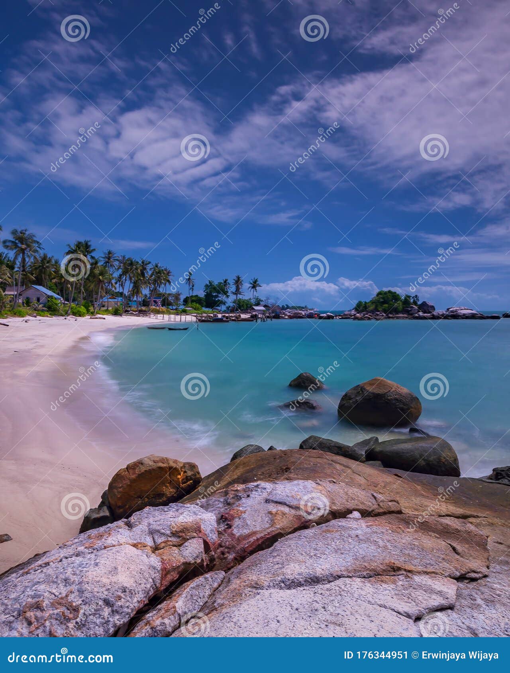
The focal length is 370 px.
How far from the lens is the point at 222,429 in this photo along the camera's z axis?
1377 centimetres

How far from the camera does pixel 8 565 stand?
4945mm

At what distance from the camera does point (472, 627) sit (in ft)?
8.68

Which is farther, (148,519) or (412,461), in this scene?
(412,461)

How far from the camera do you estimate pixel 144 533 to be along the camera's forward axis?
364 cm

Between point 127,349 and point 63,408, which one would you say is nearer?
point 63,408

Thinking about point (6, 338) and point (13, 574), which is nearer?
point (13, 574)

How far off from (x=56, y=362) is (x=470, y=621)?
23.6m

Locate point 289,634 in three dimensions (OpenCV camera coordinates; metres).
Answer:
(0.24, 2.05, 2.51)

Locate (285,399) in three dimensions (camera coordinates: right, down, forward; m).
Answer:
(1.54, 3.22, 18.75)

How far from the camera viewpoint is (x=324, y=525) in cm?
397

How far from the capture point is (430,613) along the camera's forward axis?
2727 millimetres

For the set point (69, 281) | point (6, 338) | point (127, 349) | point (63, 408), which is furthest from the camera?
point (69, 281)

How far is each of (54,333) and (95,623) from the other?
40.6 metres

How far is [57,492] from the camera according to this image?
23.2ft

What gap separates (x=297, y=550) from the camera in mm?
3453

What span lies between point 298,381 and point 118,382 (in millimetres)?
10211

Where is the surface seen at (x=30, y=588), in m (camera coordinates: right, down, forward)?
(-1.79, 2.01, 2.91)

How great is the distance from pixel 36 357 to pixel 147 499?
20404 millimetres

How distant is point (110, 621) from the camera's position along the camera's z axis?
8.99 feet

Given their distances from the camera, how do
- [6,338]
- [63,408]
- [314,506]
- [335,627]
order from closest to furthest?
1. [335,627]
2. [314,506]
3. [63,408]
4. [6,338]

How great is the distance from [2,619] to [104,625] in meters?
0.73

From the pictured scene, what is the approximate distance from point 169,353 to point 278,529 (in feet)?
111
